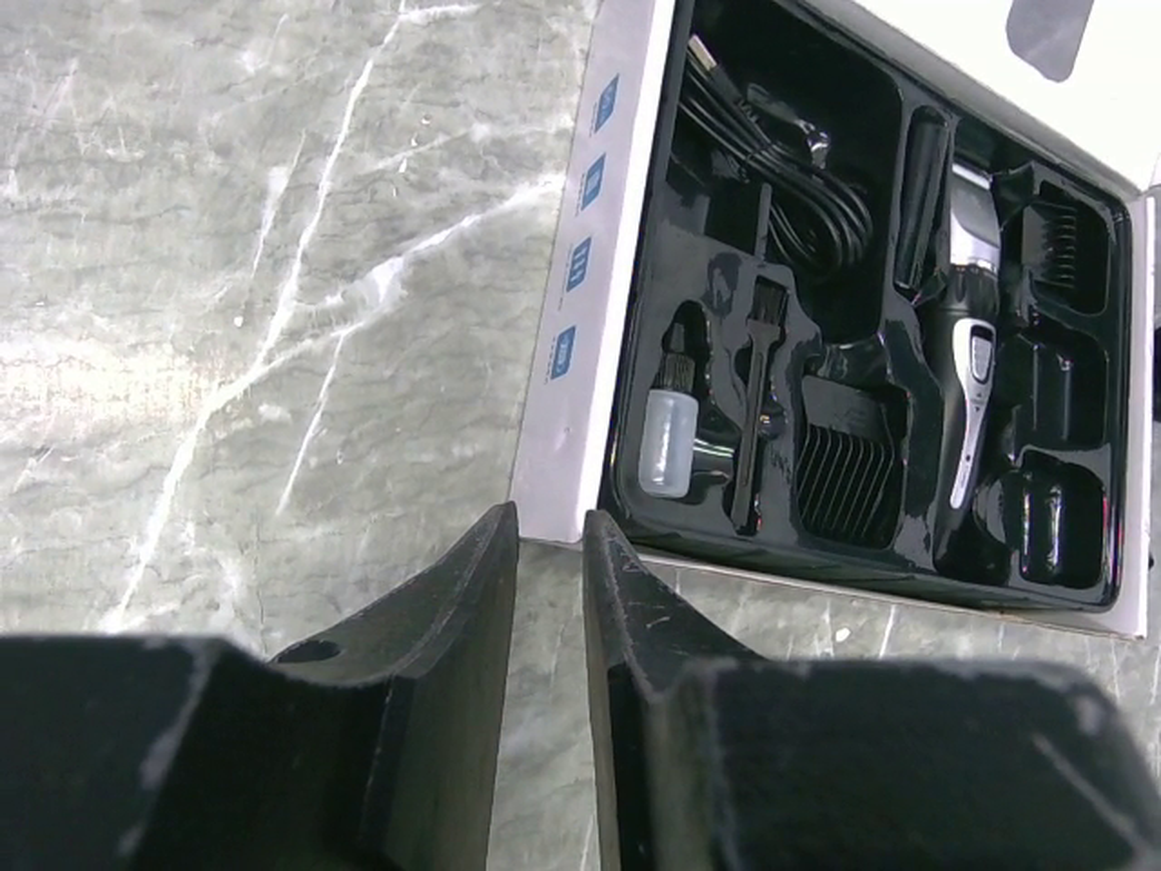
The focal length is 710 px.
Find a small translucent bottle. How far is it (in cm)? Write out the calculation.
Pixel: (672, 409)
Opposite edges: (661, 496), (682, 329)
Span in the image = sqrt((682 - 661)^2 + (496 - 329)^2) = 168 px
Real span: about 5.3 cm
Depth = focal length * real span / span in the image = 710 * 5.3 / 168 = 22.4 cm
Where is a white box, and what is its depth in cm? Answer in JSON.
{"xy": [1091, 118], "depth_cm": 30.7}
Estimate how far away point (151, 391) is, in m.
0.202
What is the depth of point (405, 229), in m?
0.237
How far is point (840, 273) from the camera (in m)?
0.264
